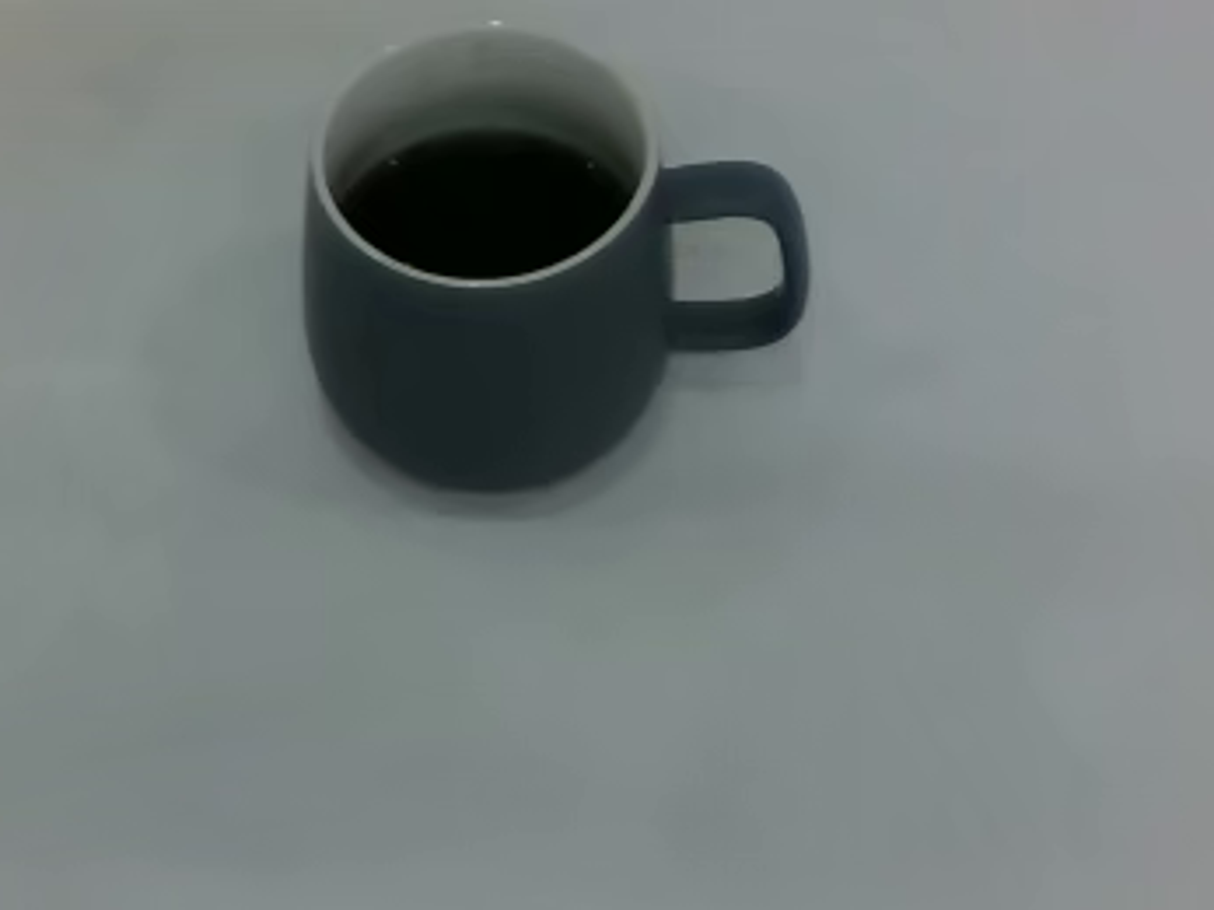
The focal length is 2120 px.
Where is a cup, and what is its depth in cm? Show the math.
Pixel: (481, 148)
Endpoints: (399, 50), (638, 416)
Size in the image = sqrt((638 - 399)^2 + (416 - 50)^2) = 437 px
Physical size: about 11.1 cm
Depth = focal length * physical size / size in the image = 2120 * 11.1 / 437 = 53.8 cm
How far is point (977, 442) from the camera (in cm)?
57.5
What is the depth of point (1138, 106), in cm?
63.1
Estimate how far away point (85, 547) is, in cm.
56.3
